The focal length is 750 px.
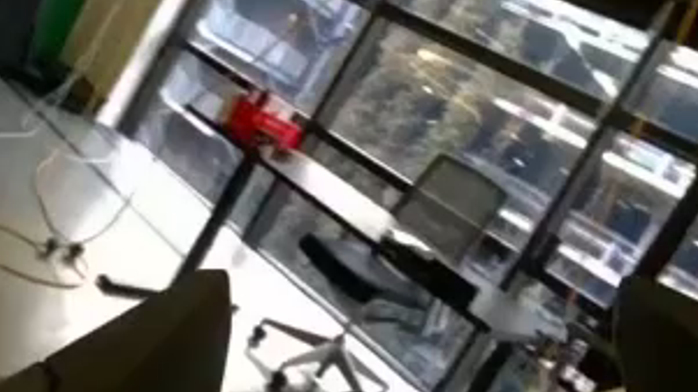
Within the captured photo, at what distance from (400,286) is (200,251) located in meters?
0.92

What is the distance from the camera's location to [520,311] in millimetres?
2407

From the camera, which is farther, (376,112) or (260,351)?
(376,112)

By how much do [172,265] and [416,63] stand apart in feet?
5.82

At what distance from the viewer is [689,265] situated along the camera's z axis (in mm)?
3190

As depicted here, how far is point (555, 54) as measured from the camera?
3.82 meters

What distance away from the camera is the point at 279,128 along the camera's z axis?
9.152 feet

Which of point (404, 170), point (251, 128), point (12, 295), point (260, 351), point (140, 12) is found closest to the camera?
point (12, 295)

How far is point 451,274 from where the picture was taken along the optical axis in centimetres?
215.7

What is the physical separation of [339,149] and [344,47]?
2.118ft

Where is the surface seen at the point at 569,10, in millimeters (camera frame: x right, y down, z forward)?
(1133, -955, 3825)

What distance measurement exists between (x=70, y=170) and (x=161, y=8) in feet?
5.76

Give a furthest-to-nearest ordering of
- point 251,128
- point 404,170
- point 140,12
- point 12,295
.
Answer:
point 140,12
point 404,170
point 251,128
point 12,295

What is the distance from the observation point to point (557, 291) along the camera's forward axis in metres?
3.56

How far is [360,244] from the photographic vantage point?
3143 millimetres

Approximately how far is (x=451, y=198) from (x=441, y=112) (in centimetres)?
92.7

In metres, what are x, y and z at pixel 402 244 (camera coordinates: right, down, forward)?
(0.161, 0.146, 2.273)

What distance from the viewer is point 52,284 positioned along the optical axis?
2721 mm

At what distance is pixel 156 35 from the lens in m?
5.30

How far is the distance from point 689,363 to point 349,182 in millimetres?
4214

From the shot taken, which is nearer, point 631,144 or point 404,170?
point 631,144

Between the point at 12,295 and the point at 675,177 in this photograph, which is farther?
the point at 675,177

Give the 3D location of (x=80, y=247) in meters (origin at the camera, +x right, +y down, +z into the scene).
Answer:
(-1.118, 0.211, 3.122)
